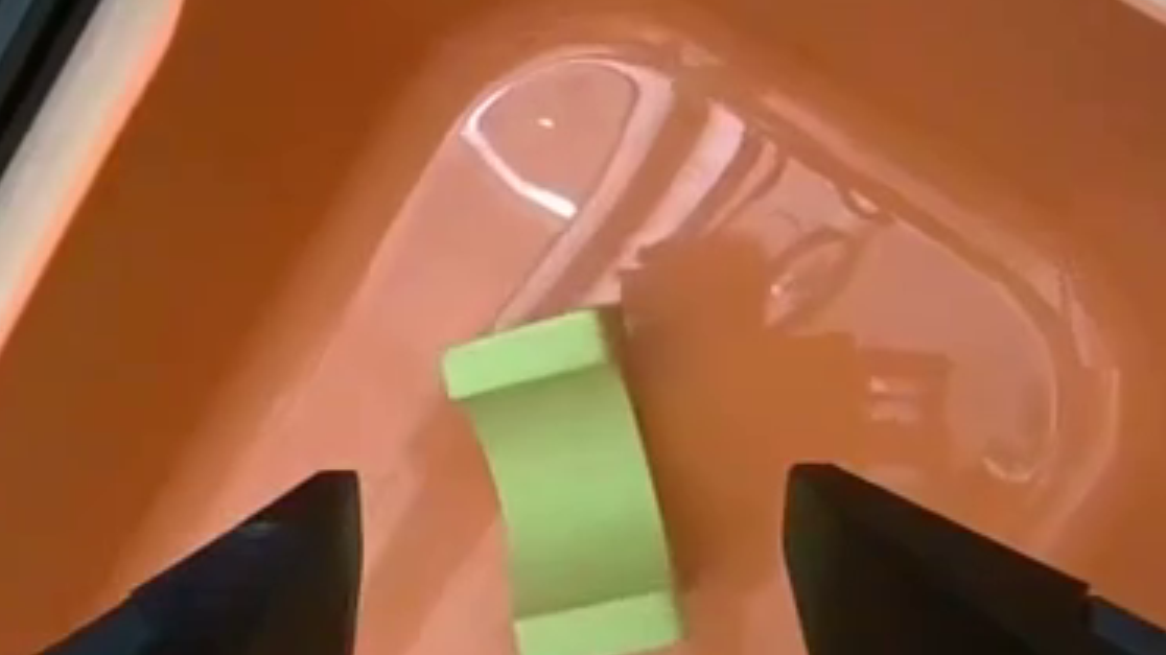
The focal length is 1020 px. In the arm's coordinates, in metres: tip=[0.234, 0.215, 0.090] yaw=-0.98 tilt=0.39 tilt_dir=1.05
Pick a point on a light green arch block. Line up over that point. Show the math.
Light green arch block: at (565, 487)
Going straight down, the gripper lands at: (611, 461)
Offset right in the picture: about -0.008 m
Offset up in the picture: about -0.005 m
Picture right, in the arm's axes = (cos(yaw), sin(yaw)) = (cos(-0.98), sin(-0.98)) = (0.557, -0.830)
Picture up, in the arm's axes = (-sin(yaw), cos(yaw)) = (0.830, 0.557)
Move = offset right * picture right + offset up * picture up = -0.008 * (0.557, -0.830) + (-0.005) * (0.830, 0.557) = (-0.009, 0.004) m
Goal = tip + move = (0.234, 0.215) + (-0.009, 0.004) = (0.225, 0.219) m
Distance to move = sqrt((-0.009)^2 + 0.004^2) = 0.010 m
Already lined up (within 0.02 m)? 0.010 < 0.02, so yes
